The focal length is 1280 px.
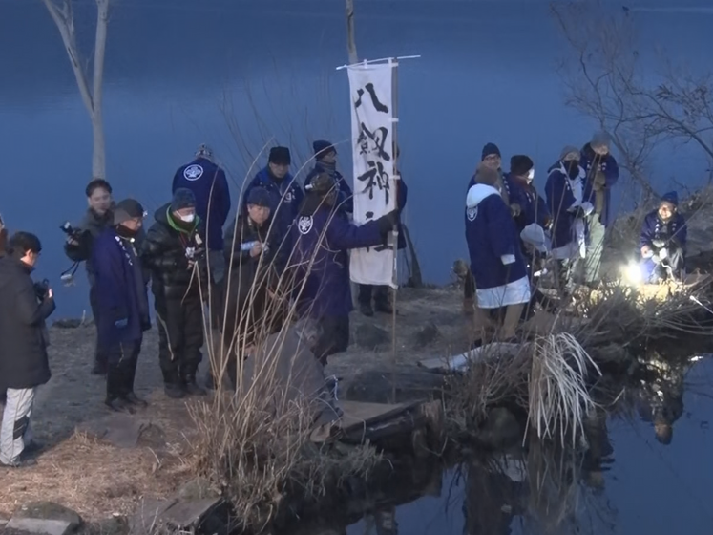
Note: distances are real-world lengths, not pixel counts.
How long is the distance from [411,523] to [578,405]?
1.62 metres

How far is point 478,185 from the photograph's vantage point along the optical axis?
9.44 meters

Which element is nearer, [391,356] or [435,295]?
[391,356]

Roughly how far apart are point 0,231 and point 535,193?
451cm

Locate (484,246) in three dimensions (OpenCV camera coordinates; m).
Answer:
(0.95, -0.16, 9.43)

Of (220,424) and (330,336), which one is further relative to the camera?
(330,336)

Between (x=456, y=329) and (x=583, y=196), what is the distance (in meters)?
1.74

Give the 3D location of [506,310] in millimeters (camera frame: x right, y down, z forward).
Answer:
(1153, 334, 9810)

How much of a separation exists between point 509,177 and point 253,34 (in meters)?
21.7

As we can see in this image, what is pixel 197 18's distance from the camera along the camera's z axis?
3645cm

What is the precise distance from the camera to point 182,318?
8775 mm

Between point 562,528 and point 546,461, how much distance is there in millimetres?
960

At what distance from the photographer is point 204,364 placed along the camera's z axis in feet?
32.8

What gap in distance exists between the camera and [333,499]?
8268 mm

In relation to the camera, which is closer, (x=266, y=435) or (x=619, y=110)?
(x=266, y=435)

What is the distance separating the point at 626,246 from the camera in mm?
13228

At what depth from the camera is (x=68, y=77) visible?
29.4 meters

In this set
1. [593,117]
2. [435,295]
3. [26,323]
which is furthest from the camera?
[593,117]

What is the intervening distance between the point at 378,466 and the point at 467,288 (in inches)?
115

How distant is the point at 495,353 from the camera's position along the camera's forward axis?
366 inches

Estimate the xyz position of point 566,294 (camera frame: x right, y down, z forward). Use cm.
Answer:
(168, 22, 1019)

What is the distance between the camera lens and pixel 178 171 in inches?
389

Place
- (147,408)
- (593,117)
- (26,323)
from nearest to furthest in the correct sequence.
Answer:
(26,323) < (147,408) < (593,117)
